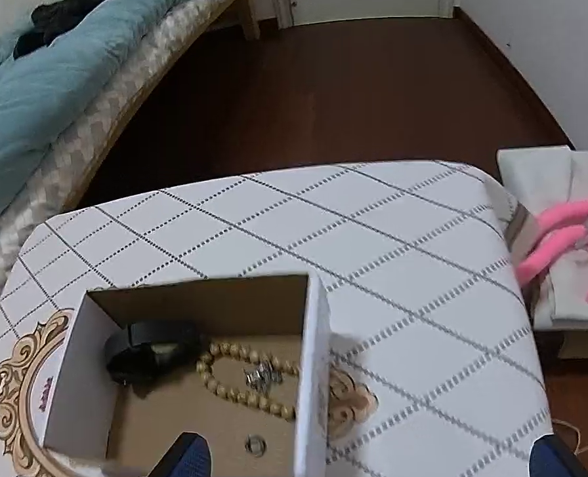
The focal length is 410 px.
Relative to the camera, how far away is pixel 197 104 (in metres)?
1.545

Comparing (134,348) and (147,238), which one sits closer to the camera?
(134,348)

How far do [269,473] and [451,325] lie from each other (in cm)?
16.4

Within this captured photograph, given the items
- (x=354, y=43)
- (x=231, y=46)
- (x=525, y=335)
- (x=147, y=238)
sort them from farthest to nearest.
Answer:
1. (x=231, y=46)
2. (x=354, y=43)
3. (x=147, y=238)
4. (x=525, y=335)

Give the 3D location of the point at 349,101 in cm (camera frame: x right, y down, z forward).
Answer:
(17.2, -47.9, 134.2)

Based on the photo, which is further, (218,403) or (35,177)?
(35,177)

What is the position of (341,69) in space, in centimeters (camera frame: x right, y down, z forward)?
(16.2, -69.3, 153.4)

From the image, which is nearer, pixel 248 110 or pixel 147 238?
pixel 147 238

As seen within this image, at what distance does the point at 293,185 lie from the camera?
15.83 inches

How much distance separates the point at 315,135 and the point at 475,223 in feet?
3.151

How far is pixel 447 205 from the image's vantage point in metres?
0.346

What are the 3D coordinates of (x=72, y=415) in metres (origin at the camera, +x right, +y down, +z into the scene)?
(-0.159, 0.109, 0.230)

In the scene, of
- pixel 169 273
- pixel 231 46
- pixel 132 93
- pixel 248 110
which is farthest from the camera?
pixel 231 46

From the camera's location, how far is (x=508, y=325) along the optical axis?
258 mm

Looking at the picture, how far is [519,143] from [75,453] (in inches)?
50.14

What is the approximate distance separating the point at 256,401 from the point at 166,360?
8.3cm

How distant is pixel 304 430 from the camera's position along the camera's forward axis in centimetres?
17.5

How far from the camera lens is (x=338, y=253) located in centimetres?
33.3

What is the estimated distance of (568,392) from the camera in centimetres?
56.9

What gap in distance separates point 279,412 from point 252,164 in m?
1.002

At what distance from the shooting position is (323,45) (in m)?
1.753

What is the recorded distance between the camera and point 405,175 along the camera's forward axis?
38.3cm

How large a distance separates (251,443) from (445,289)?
0.595 ft
